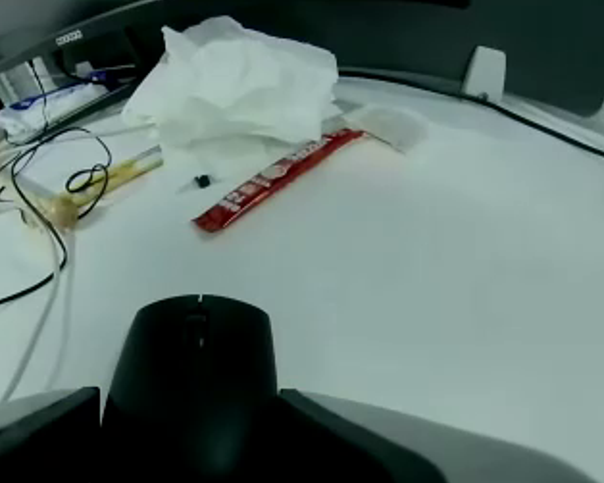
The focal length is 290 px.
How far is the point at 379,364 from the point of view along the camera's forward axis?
4.88 inches

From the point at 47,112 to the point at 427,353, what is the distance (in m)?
0.471

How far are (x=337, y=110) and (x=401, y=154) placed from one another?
69mm

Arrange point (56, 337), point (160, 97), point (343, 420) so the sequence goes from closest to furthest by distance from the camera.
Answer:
point (343, 420) < point (56, 337) < point (160, 97)

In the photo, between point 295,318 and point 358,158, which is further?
point 358,158

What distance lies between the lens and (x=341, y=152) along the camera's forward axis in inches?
8.71

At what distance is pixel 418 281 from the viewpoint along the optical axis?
0.153 metres

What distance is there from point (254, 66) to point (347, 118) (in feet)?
0.302

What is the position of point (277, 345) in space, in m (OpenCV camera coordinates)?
(-0.009, 0.045, 0.126)

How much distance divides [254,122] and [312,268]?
0.116 metres

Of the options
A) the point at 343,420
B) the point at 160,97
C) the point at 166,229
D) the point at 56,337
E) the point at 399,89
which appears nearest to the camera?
the point at 343,420

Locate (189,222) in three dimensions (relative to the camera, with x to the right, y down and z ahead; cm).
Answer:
(-6.8, -1.2, 17.0)

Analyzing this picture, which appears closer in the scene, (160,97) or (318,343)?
(318,343)

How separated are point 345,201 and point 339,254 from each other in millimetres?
42

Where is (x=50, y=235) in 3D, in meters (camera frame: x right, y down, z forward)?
(-0.175, -0.005, 0.153)

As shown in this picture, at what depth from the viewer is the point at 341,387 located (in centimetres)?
11.6

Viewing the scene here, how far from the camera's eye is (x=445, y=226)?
0.179 metres

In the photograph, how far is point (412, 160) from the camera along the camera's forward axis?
0.220m

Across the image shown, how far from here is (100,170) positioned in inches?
7.20

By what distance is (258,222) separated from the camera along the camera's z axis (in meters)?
0.173

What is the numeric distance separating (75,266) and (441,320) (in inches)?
8.07

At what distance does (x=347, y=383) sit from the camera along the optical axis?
0.385ft

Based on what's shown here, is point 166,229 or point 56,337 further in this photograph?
point 166,229
